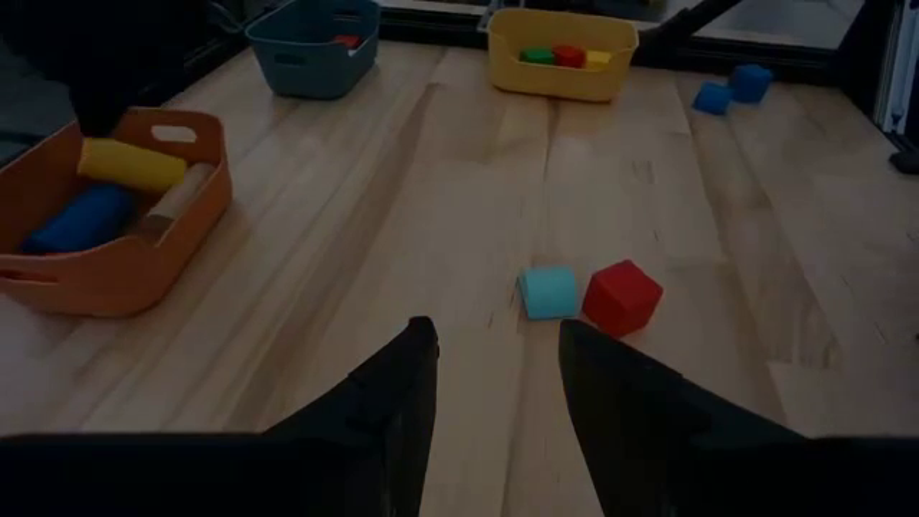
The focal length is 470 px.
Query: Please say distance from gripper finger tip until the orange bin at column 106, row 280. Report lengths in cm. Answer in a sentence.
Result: Distance from the claw tips to the orange bin is estimated at 24.2 centimeters.
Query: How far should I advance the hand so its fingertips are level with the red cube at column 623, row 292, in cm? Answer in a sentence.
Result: The approach depth from the fingertips to the red cube at column 623, row 292 is about 13.6 centimeters.
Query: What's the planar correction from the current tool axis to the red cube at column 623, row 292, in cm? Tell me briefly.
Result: Go 7.7 centimeters to the right and 4.6 centimeters down.
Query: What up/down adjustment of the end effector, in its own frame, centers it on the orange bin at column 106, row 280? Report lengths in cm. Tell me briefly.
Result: Go 3.7 centimeters down.
